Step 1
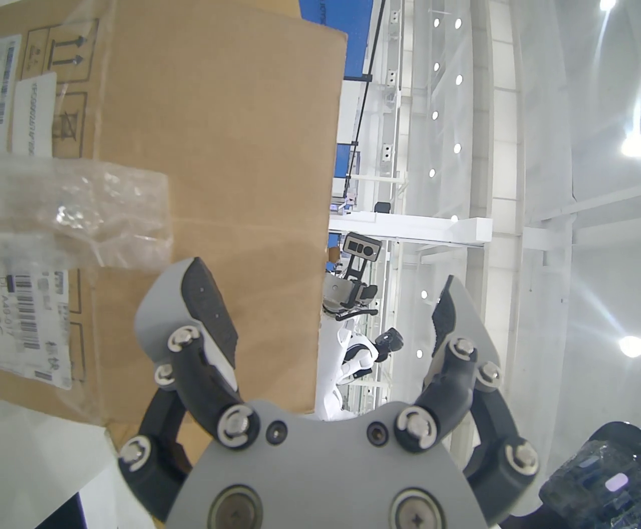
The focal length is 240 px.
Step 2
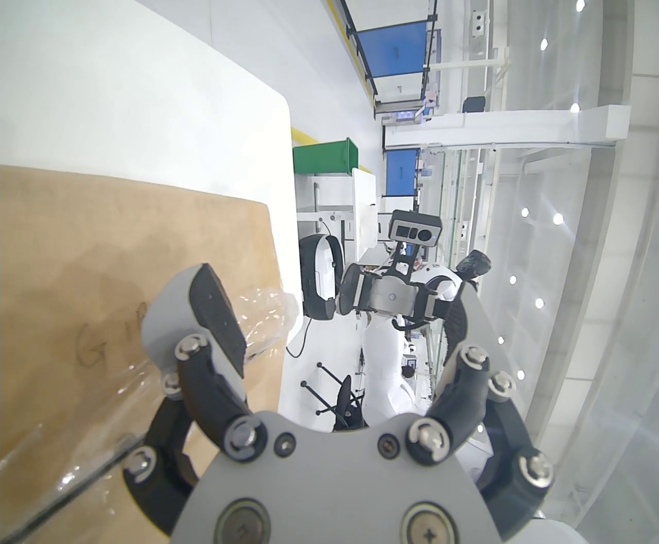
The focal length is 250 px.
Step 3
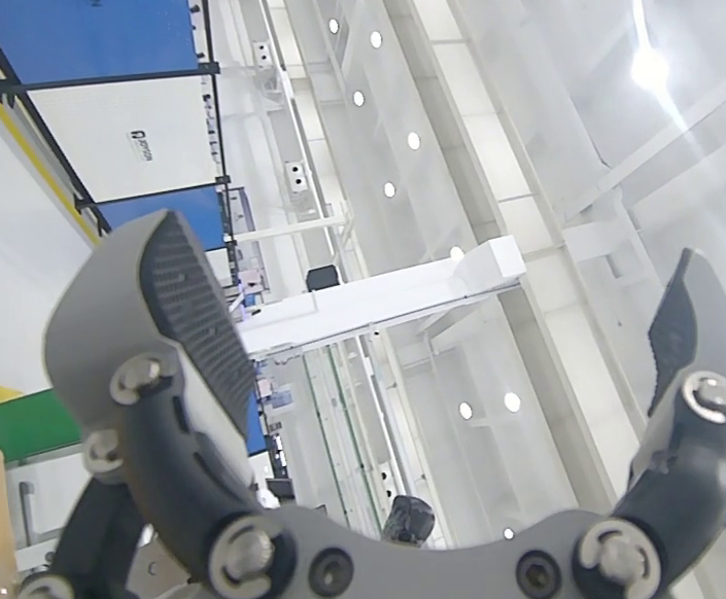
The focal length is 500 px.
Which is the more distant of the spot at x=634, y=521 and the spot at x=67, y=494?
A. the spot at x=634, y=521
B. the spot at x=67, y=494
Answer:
B. the spot at x=67, y=494
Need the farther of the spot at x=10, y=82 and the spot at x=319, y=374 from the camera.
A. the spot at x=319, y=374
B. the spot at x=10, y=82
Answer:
A. the spot at x=319, y=374
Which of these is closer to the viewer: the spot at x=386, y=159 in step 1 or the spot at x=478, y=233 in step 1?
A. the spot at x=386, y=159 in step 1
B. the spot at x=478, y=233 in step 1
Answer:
B. the spot at x=478, y=233 in step 1
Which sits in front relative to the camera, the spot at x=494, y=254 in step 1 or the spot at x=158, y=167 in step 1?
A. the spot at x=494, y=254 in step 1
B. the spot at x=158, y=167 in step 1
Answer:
B. the spot at x=158, y=167 in step 1
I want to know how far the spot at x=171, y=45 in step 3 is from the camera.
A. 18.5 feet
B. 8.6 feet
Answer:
B. 8.6 feet
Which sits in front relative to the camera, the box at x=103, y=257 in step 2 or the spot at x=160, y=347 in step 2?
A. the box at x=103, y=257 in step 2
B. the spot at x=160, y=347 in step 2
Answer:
B. the spot at x=160, y=347 in step 2
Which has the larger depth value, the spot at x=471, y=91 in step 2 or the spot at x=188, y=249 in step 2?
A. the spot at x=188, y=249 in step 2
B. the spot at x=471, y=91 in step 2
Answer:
B. the spot at x=471, y=91 in step 2
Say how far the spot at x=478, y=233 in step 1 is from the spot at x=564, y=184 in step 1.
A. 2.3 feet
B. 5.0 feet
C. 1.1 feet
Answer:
B. 5.0 feet
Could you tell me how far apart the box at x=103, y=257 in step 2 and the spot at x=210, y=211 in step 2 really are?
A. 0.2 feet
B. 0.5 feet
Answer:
A. 0.2 feet
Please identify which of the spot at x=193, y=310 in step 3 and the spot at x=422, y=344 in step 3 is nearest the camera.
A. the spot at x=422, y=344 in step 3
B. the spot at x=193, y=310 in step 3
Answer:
B. the spot at x=193, y=310 in step 3
